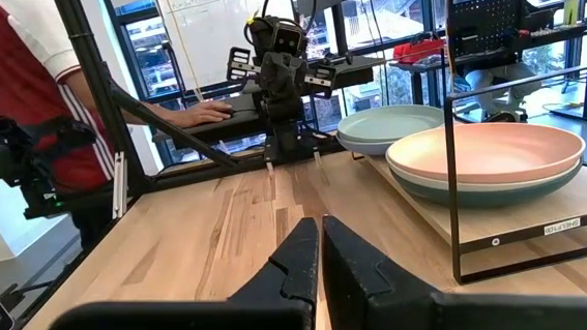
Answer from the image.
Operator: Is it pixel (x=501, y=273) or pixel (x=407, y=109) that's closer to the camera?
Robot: pixel (x=501, y=273)
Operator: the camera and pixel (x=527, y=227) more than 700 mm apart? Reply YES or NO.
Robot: NO
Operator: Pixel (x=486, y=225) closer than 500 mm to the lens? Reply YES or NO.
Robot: YES
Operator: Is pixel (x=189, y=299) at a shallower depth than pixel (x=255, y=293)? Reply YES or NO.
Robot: NO
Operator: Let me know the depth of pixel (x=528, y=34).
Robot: around 2188 mm
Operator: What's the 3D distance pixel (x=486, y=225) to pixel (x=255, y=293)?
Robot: around 323 mm
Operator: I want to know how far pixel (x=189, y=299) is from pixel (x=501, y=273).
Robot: around 328 mm
